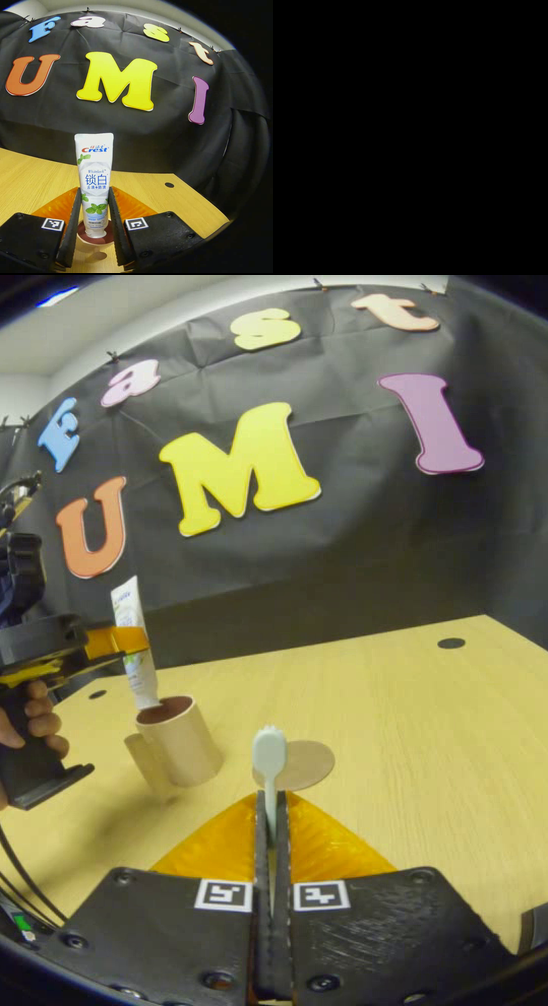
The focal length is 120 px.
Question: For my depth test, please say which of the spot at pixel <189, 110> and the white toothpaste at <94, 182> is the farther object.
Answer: spot at pixel <189, 110>

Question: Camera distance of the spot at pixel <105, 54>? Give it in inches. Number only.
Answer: 17.3

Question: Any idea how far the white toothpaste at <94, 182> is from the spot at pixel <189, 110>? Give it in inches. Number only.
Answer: 24.4

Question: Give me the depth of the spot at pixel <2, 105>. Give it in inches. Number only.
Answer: 11.2

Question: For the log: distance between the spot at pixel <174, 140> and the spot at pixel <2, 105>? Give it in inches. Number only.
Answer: 35.2

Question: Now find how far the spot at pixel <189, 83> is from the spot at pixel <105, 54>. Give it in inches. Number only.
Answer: 18.4

